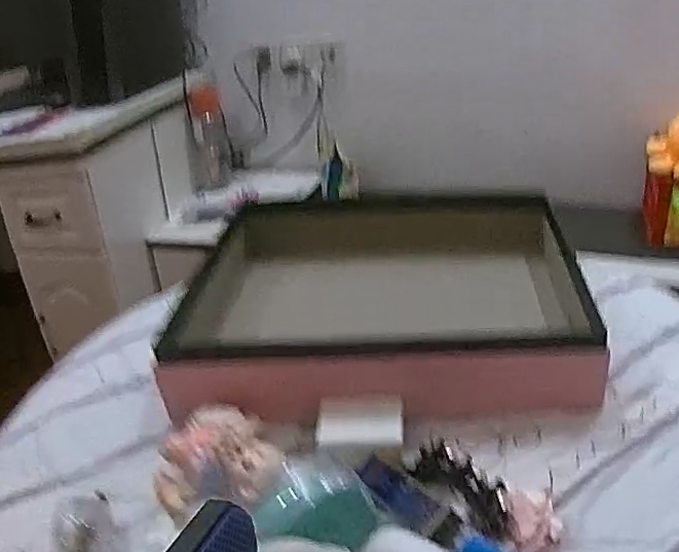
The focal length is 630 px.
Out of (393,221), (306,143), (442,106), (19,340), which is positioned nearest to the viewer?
(393,221)

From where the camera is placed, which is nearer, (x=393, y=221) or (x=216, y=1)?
(x=393, y=221)

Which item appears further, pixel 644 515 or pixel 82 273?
pixel 82 273

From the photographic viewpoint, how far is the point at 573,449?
33.6 centimetres

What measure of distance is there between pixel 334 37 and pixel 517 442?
4.284 ft

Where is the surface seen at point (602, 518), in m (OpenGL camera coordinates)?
(0.131, -0.126, -0.289)

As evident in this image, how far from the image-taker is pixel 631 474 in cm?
31.1

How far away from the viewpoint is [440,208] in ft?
1.840

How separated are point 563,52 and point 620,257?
1.627ft

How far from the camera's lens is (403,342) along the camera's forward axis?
14.25 inches

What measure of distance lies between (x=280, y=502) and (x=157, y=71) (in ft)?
4.460

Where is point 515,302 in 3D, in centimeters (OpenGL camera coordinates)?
(13.7, -2.1, -48.3)

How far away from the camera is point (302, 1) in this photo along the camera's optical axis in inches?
56.89

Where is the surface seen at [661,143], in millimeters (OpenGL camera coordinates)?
(667, 297, -1202)

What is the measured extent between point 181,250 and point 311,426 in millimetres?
1073

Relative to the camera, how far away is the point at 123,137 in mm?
1303

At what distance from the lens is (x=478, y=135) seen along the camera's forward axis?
1458mm

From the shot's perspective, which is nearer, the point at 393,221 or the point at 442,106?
the point at 393,221

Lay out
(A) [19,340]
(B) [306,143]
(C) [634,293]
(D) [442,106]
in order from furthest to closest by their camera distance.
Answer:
(A) [19,340]
(B) [306,143]
(D) [442,106]
(C) [634,293]

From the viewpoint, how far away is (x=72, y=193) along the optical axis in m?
1.223

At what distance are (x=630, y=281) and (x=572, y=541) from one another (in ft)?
0.941

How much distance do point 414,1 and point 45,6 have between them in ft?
3.221

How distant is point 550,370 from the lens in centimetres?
35.6
